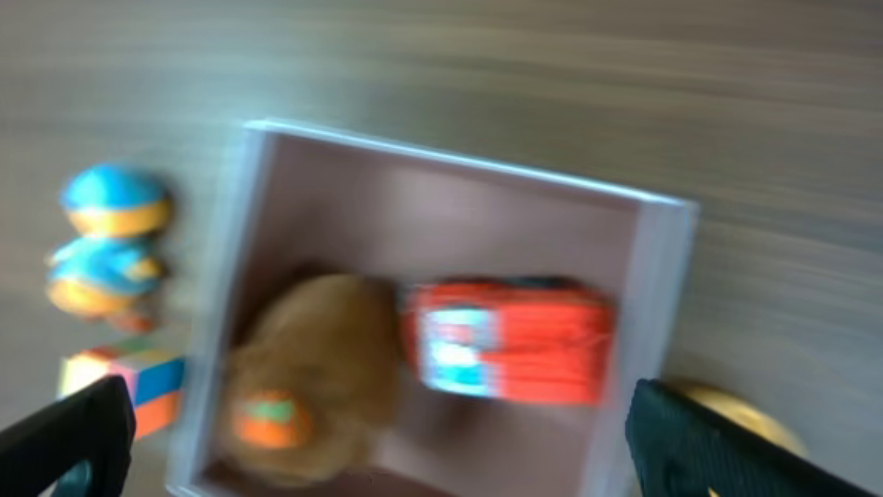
the brown plush located at (321,355) along-axis offset from the jaw tips: 116 mm.
the brown plush located at (321,355) sideways distance from gripper: Left 30 mm.
